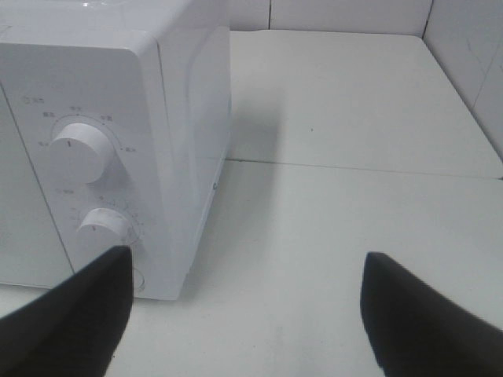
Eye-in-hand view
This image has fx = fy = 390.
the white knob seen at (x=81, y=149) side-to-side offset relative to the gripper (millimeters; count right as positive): -104
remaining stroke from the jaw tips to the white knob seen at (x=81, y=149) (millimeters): 137
